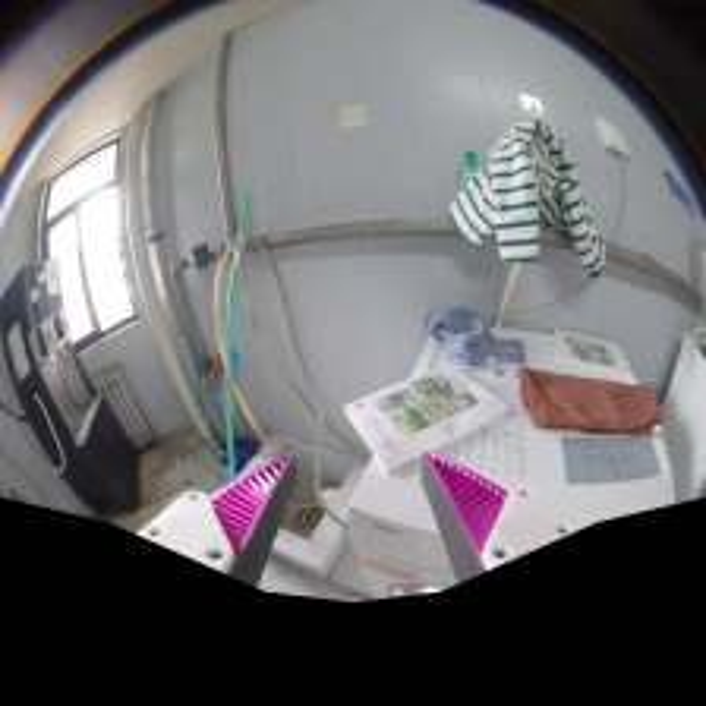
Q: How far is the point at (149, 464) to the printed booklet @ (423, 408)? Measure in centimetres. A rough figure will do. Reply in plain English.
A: Between the point at (149, 464) and the printed booklet @ (423, 408), the distance is 218 centimetres.
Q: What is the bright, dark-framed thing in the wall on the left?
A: It is a window.
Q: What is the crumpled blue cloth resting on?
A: The crumpled blue cloth is on the white surface by the wall.
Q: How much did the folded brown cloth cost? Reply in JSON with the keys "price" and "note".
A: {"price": null, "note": "The price of the folded brown cloth can't be told from the photo."}
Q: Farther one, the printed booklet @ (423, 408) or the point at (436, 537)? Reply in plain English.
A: Between the point at (436, 537) and the printed booklet @ (423, 408), the one that lies farther from the camera is the printed booklet @ (423, 408).
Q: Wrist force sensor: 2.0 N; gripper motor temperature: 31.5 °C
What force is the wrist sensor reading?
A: The wrist force sensor reads 2.0 N.
